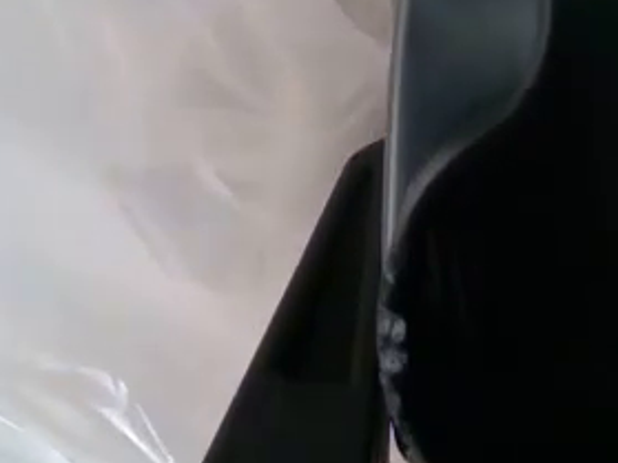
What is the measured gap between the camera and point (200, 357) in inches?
5.95

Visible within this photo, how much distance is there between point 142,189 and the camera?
0.163 metres

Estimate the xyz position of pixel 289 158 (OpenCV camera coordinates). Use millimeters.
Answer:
(-4, -18, 184)

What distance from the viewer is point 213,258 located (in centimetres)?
16.5

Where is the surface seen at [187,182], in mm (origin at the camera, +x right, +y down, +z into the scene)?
(-26, -11, 170)

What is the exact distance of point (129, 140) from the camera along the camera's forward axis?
16.3 centimetres

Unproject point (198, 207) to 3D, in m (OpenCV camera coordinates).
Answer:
(-0.024, -0.006, 0.169)

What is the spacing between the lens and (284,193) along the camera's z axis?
181 millimetres

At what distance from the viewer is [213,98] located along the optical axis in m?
0.174

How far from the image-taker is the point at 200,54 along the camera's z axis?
0.169m

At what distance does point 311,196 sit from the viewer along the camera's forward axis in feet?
0.605

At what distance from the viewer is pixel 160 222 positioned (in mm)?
163
